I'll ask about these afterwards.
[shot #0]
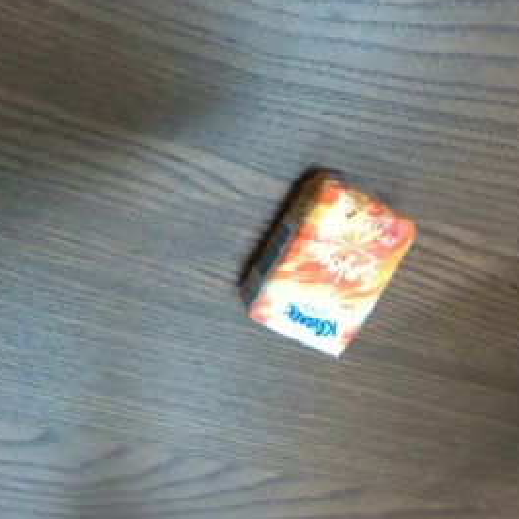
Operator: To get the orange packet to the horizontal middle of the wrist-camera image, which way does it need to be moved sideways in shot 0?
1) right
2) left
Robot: 2
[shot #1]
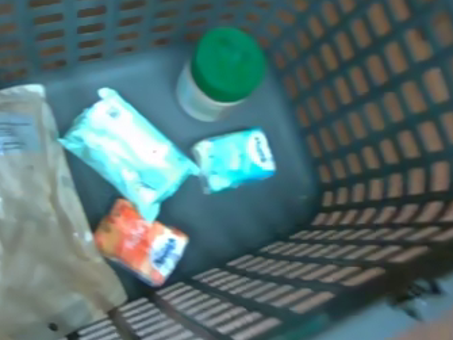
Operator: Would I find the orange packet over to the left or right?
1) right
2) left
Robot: 2
